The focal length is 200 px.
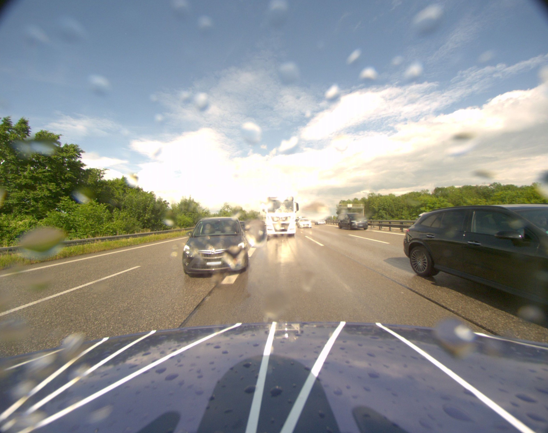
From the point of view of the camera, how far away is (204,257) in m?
5.05

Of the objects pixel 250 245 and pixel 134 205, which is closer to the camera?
pixel 250 245

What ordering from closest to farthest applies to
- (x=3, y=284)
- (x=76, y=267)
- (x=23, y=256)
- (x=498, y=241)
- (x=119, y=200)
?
(x=498, y=241) → (x=3, y=284) → (x=76, y=267) → (x=23, y=256) → (x=119, y=200)

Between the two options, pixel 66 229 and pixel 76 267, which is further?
pixel 66 229

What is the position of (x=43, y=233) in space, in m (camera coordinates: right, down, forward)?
(-13.66, 1.01, 12.07)

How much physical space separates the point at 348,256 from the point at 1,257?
1359 centimetres

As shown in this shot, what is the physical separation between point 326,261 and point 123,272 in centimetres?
706

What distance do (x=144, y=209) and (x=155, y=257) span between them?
14915 mm

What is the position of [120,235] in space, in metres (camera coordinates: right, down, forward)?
(-12.64, 1.60, 16.73)

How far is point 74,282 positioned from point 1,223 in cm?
1085

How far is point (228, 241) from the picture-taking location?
5836 millimetres

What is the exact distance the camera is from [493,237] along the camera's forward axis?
161 inches

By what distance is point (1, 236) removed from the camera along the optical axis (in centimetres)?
1088

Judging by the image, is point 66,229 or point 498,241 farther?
point 66,229

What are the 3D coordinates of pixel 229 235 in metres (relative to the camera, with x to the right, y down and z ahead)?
(-1.62, 0.71, 7.44)

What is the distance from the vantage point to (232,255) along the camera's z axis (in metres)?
5.23

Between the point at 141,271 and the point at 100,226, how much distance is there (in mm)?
12050

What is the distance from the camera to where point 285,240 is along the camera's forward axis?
651 inches

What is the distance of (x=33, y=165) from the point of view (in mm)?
17106

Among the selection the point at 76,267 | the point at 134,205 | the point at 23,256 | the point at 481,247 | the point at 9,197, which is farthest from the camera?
the point at 134,205

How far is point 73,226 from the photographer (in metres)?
13.8

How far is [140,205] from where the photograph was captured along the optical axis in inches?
826

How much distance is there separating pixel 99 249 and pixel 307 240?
41.7 ft
